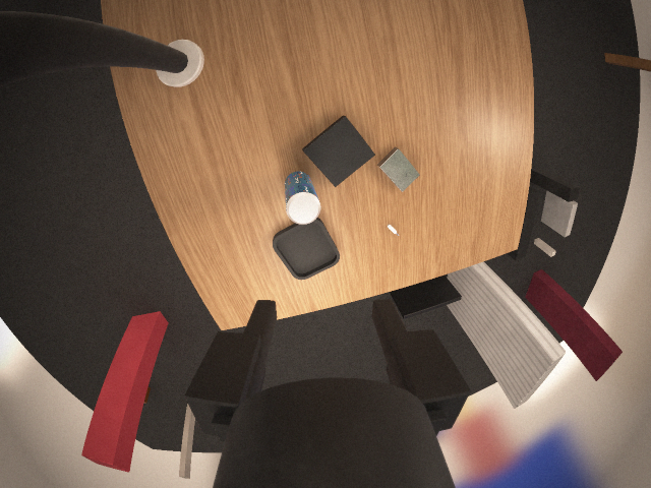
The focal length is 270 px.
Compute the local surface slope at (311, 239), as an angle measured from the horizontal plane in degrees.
0

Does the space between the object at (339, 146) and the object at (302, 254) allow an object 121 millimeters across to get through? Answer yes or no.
no

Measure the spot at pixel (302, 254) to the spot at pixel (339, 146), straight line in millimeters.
250

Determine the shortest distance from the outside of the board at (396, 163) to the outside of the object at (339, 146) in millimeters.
26

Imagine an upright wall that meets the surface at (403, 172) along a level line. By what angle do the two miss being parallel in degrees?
89

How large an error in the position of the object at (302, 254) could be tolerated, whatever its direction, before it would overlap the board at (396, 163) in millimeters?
162

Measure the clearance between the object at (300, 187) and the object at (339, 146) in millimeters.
25

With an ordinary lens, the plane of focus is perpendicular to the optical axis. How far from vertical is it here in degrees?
59

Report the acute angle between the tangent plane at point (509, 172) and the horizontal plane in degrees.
0

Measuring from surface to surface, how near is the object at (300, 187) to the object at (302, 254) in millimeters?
48

